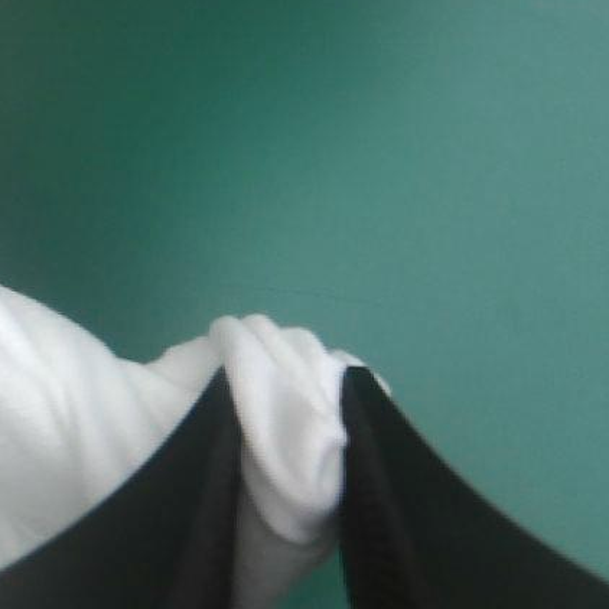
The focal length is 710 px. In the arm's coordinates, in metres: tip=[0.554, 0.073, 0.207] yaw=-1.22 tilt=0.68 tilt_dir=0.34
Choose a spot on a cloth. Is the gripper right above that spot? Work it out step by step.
Cloth: at (49, 435)
Spot straight below the gripper: (295, 416)
Gap right in the picture ≈ -0.051 m
Gap up in the picture ≈ -0.003 m
Picture right, in the arm's axes = (cos(yaw), sin(yaw)) = (cos(-1.22), sin(-1.22)) = (0.344, -0.939)
Picture up, in the arm's axes = (-sin(yaw), cos(yaw)) = (0.939, 0.344)
Move = gap right * picture right + gap up * picture up = -0.051 * (0.344, -0.939) + (-0.003) * (0.939, 0.344) = (-0.020, 0.047) m
Goal = tip + move = (0.554, 0.073) + (-0.020, 0.047) = (0.534, 0.120) m
Distance to move = sqrt((-0.020)^2 + 0.047^2) = 0.051 m
Lined up (within 0.02 m)? 0.051 >= 0.02, so no
